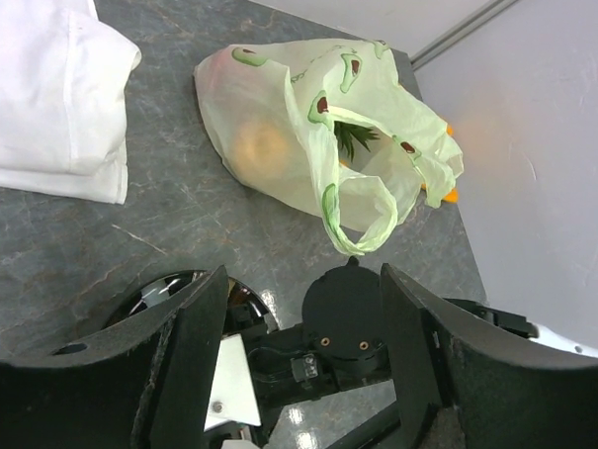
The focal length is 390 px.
The distance between the lens and the surface at (528, 200) is 82cm.
When the surface at (16, 162) and the surface at (562, 12) are compared by distance to the camera, the closer is the surface at (16, 162).
The distance from the camera to the surface at (269, 24) is 67cm.
Taking depth into account, the surface at (528, 200) and the surface at (269, 24) are 64cm apart.
The surface at (384, 281) and the surface at (562, 12) sit about 89cm from each other.
The image puts the surface at (398, 33) at a depth of 87cm.
